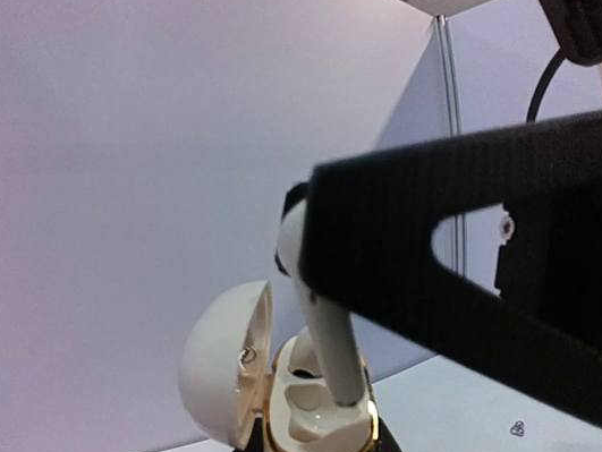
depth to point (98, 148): 20 inches.
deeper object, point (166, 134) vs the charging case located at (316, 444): Point (166, 134).
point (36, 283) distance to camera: 19 inches.
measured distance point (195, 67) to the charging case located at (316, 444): 25 inches.
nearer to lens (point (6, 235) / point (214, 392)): Point (214, 392).
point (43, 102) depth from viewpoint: 18 inches.
